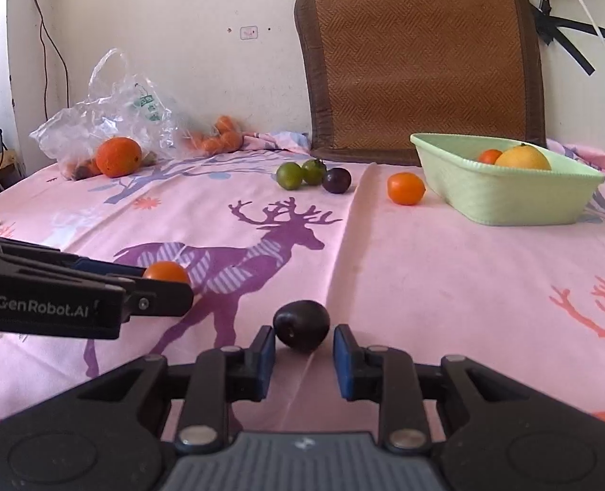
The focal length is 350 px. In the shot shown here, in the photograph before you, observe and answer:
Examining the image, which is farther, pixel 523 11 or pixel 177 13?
pixel 177 13

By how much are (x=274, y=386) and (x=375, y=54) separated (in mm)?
528

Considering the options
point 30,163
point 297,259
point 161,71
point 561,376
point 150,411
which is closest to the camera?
point 150,411

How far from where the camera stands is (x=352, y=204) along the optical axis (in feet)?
1.00

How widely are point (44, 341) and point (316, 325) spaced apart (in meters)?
0.17

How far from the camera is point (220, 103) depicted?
0.63 meters

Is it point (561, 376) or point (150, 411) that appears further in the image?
point (561, 376)

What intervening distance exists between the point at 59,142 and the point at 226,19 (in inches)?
14.63

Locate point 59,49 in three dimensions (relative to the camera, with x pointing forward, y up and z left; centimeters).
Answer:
(65.6, 51.5, 63.3)

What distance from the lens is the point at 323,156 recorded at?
52.8 centimetres

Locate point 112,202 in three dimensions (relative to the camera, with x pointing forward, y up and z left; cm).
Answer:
(37.3, 5.2, 22.2)

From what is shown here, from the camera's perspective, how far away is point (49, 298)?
93 millimetres

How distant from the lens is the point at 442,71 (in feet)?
1.56

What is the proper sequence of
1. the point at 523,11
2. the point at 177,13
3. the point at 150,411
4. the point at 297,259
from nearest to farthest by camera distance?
the point at 150,411 → the point at 297,259 → the point at 523,11 → the point at 177,13

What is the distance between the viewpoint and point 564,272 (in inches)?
7.97

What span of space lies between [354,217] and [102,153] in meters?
0.41

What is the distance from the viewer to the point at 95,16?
0.60m

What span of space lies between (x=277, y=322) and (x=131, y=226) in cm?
21.5

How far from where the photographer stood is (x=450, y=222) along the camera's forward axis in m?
0.28

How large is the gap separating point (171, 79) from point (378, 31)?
41.4 centimetres

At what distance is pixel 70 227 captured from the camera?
316 millimetres

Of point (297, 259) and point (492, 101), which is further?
point (492, 101)

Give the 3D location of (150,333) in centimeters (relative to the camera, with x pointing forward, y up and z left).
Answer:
(17.9, -4.9, 8.4)
